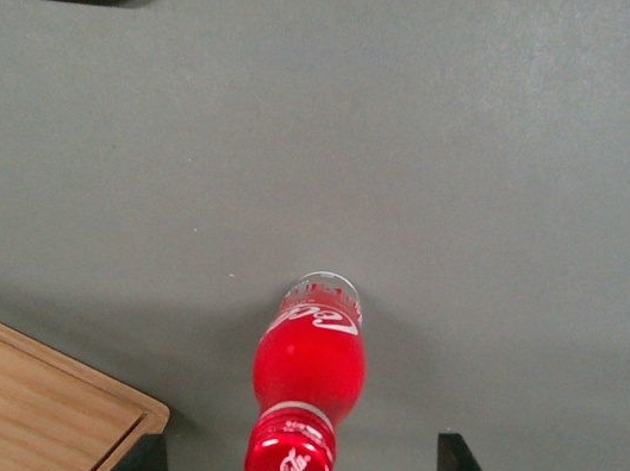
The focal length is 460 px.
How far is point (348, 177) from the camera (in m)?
0.304
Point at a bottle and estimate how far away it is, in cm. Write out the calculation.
Position in the image: (311, 356)
Edges: (254, 386), (358, 396)
Apparent size = sqrt((358 - 254)^2 + (396 - 386)^2) = 104 px
Physical size: about 4.6 cm
Distance = focal length * physical size / apparent size = 460 * 4.6 / 104 = 20.3 cm
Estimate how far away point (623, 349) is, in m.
0.327
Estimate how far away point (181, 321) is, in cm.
33.1
